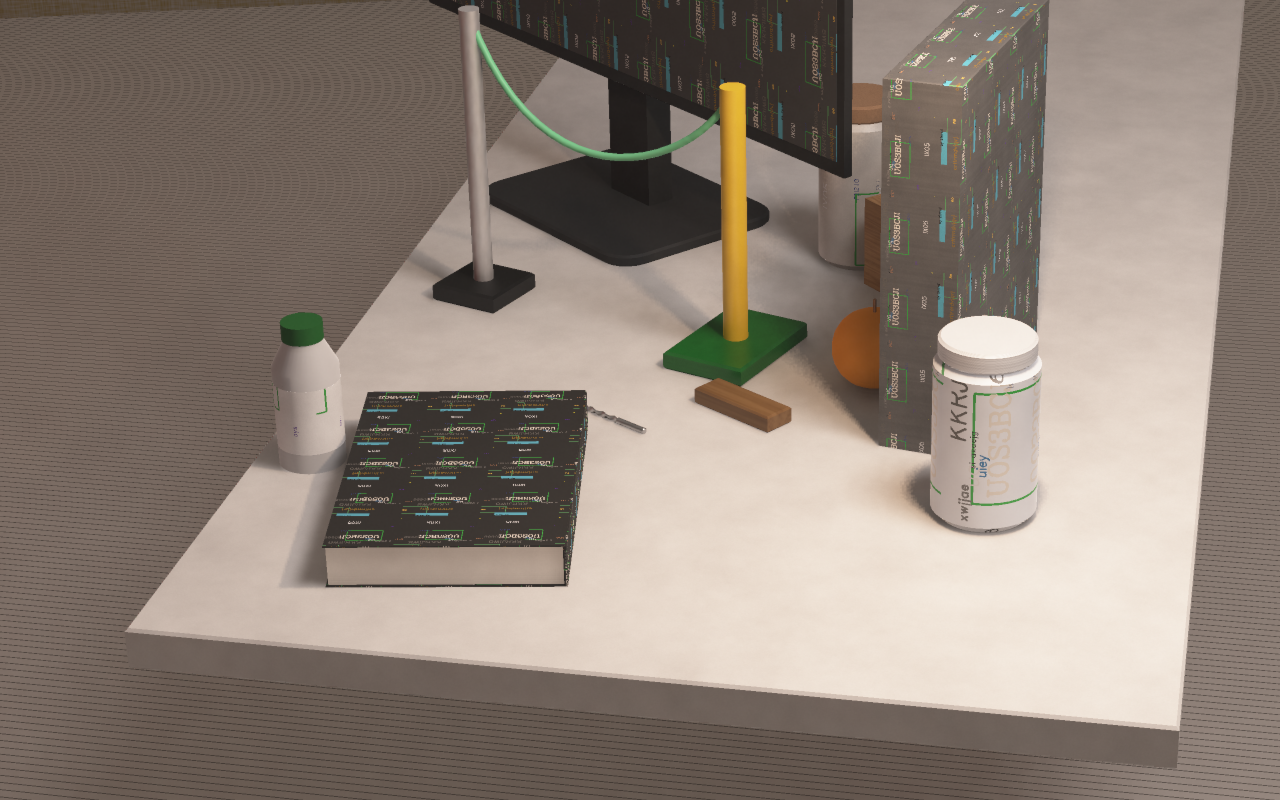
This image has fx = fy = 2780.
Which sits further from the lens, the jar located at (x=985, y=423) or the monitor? the monitor
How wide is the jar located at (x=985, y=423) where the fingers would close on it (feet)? about 0.2 feet
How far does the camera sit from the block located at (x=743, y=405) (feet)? about 6.6 feet
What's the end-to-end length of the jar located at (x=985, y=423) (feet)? about 0.5 feet
